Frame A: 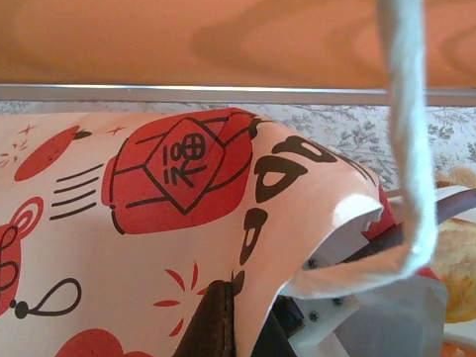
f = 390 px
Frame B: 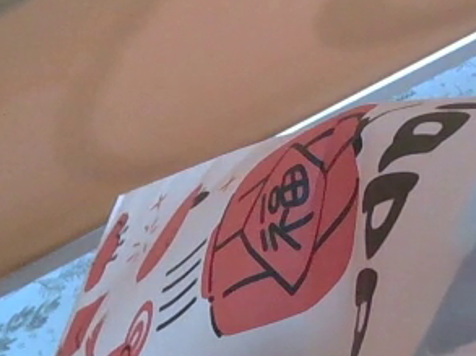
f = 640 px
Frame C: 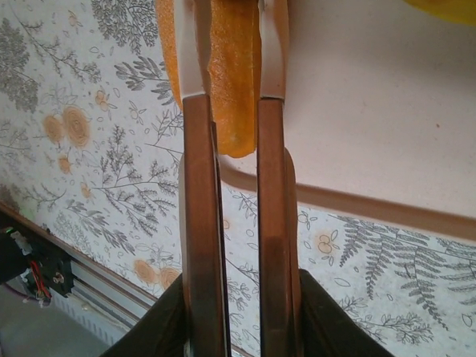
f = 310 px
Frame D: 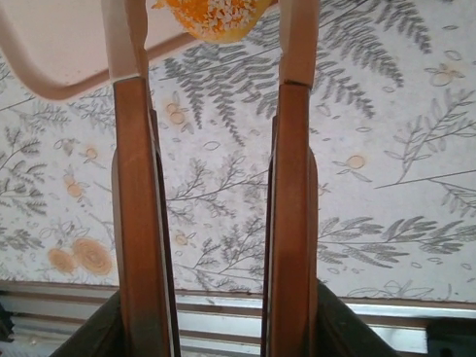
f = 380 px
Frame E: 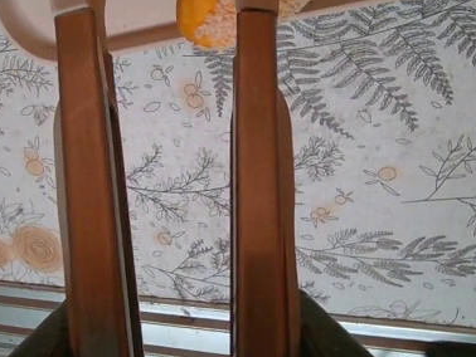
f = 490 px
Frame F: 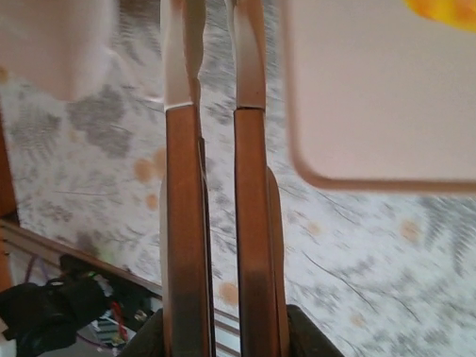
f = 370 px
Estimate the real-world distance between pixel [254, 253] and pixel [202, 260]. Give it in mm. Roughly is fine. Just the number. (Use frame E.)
234

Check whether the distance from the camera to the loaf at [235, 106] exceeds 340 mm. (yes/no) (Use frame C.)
no

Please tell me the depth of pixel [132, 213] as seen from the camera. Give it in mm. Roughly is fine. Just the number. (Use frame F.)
460

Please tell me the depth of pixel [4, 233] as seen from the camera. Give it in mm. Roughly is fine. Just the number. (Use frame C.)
408

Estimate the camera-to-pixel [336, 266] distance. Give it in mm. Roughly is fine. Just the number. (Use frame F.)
319

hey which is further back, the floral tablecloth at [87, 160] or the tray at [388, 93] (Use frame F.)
floral tablecloth

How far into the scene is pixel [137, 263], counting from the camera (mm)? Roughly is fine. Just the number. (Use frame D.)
70

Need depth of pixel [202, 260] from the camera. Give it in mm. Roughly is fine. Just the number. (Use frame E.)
307

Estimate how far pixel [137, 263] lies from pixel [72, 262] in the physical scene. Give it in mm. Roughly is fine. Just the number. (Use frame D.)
295

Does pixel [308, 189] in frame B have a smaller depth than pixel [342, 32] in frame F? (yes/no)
yes

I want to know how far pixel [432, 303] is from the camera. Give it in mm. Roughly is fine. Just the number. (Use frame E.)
293

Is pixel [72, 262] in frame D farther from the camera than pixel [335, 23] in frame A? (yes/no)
no

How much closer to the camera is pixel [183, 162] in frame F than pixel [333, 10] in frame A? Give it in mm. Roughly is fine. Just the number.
356

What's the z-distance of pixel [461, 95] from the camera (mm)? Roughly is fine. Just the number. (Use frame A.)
574

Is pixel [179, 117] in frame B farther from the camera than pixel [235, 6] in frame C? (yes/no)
yes

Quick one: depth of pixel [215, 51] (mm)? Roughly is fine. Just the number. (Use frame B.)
478

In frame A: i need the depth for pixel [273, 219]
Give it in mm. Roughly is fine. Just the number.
101

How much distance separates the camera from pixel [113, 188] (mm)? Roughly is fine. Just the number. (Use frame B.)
538

